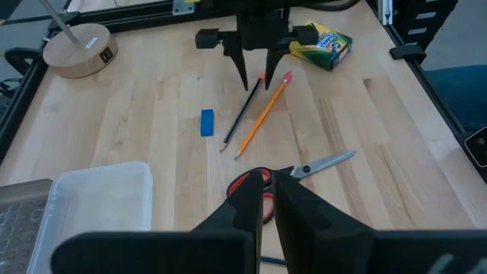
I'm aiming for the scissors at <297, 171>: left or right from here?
right
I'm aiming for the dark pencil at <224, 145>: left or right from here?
left
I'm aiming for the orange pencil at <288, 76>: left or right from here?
right
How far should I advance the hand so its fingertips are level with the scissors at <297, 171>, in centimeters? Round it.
approx. 22 cm
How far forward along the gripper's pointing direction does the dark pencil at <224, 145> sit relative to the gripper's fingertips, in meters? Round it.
approx. 0.26 m
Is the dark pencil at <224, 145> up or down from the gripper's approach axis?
down
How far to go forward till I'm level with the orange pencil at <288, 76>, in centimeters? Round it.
approx. 37 cm
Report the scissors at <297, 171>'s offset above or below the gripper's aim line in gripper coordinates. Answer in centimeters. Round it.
down 11 cm
